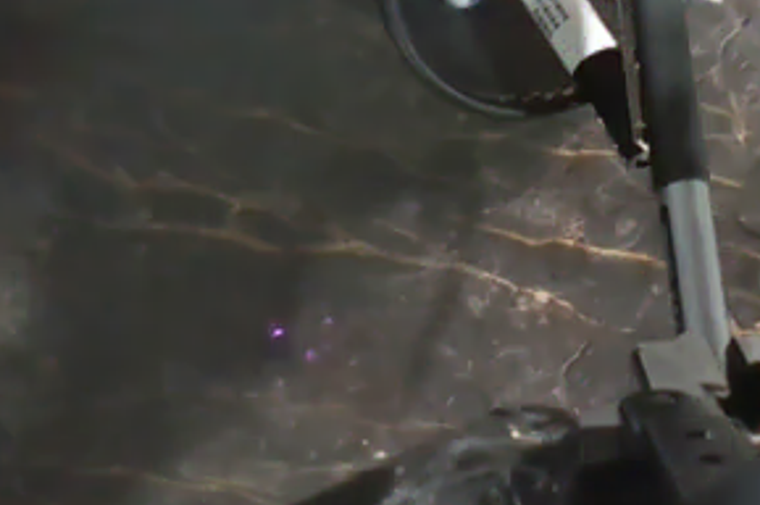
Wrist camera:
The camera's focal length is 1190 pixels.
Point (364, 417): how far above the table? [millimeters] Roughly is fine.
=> Approx. 0 mm
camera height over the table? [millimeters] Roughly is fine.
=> Approx. 376 mm
